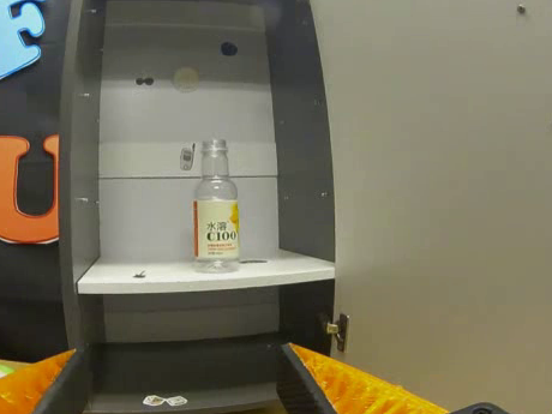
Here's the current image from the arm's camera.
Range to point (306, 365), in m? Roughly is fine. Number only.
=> 0.14
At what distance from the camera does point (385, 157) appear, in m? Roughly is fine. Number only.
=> 0.43
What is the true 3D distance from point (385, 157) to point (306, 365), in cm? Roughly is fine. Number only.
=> 34
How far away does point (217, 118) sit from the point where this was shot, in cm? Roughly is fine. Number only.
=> 76
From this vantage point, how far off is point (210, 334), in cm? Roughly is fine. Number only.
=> 73
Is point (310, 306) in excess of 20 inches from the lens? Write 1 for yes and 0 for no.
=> 1
